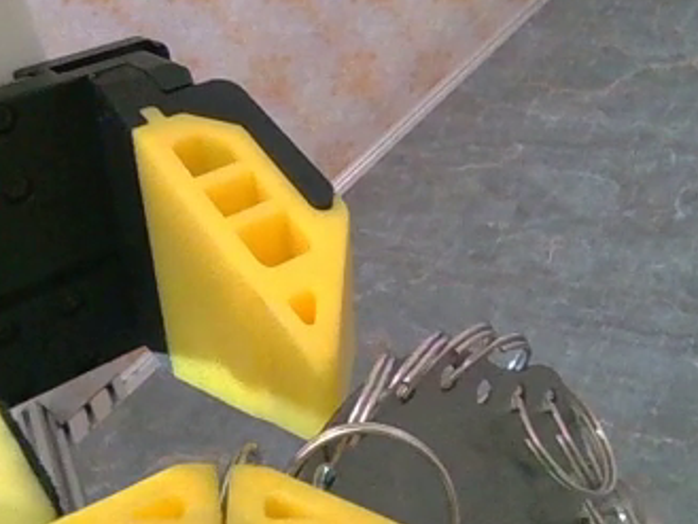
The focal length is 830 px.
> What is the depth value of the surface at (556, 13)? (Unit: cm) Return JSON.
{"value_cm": 78.3}
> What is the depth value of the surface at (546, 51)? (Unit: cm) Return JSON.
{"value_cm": 75.4}
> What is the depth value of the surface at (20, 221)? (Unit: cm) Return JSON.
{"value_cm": 16.2}
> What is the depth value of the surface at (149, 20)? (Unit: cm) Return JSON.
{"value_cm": 71.9}
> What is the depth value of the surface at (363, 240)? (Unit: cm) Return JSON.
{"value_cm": 72.2}
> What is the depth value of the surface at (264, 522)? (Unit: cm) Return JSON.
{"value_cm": 7.8}
